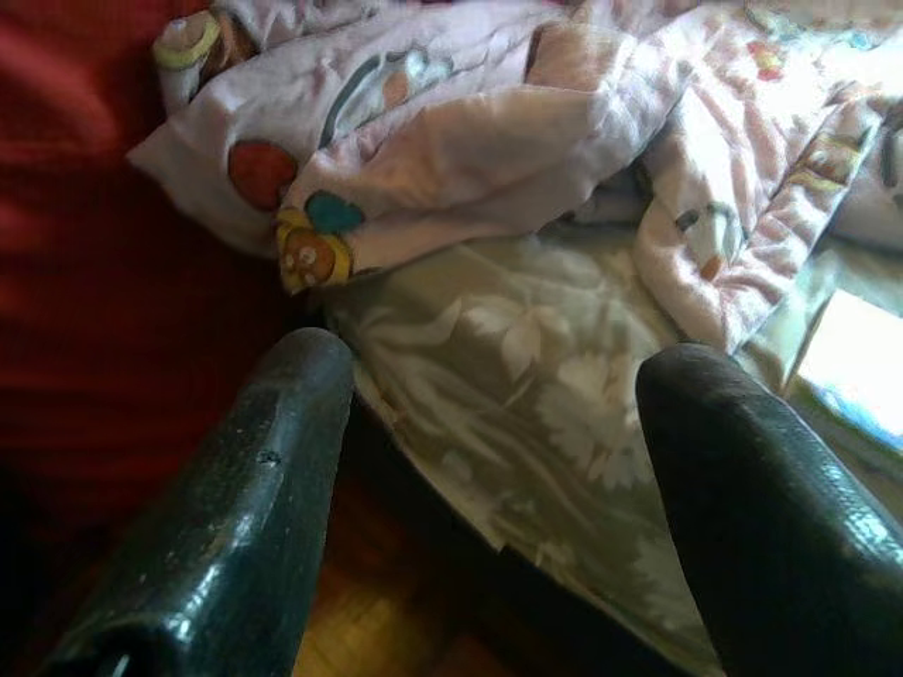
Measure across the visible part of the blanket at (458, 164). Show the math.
Physical span ≈ 60.6 cm
Edges: (133, 151), (853, 181)
Apparent span = √((853 − 133)² + (181 − 151)²) = 721 px
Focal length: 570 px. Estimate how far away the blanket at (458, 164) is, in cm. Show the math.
Distance from the camera = focal length × physical span ÷ apparent span = 570 × 60.6 ÷ 721 = 47.9 cm
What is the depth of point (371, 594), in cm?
73.6
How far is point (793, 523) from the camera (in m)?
0.062
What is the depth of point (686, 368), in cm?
8.8
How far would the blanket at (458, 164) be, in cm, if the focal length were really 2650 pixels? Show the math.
Distance from the camera = focal length × physical span ÷ apparent span = 2650 × 60.6 ÷ 721 = 222.7 cm
